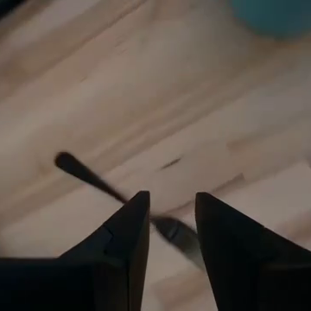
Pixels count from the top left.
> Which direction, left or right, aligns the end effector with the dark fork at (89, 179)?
Left.
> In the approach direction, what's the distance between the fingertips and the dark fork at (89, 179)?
Approximately 5.8 in.
